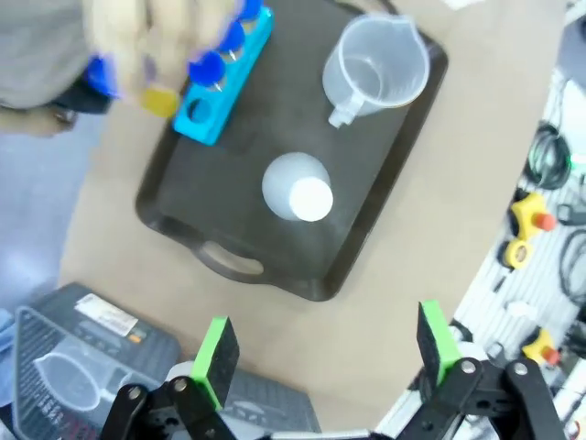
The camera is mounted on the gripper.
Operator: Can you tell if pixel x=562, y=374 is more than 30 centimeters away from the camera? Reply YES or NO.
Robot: YES.
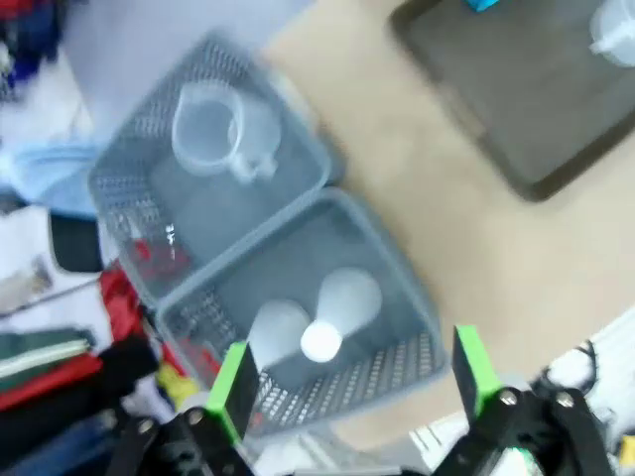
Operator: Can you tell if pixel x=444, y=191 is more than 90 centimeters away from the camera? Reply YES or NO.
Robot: NO.
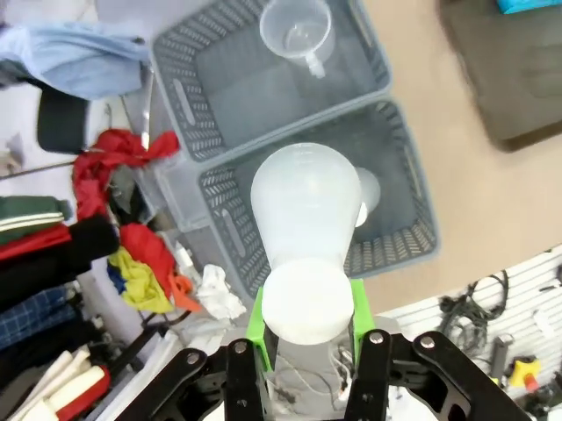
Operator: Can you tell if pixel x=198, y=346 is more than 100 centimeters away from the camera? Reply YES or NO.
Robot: YES.
